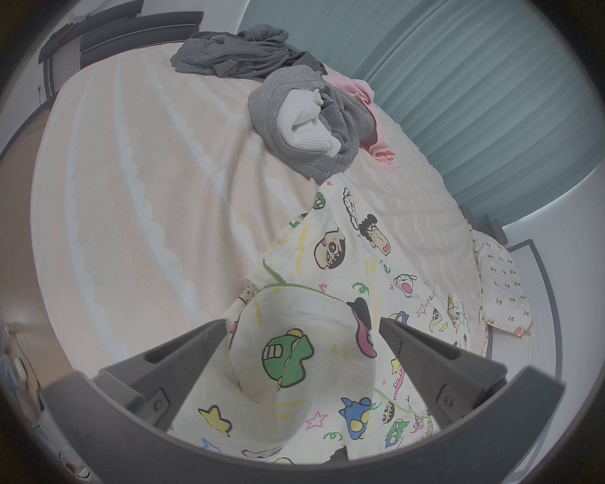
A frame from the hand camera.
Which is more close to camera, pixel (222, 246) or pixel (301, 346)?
Looking at pixel (222, 246) and pixel (301, 346), what sits nearer the lens is pixel (301, 346).

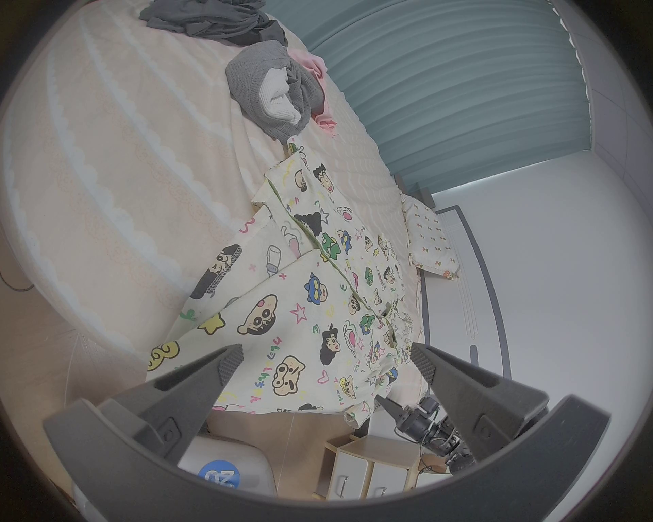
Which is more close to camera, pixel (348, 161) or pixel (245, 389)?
Looking at pixel (348, 161) and pixel (245, 389), what sits nearer the lens is pixel (245, 389).

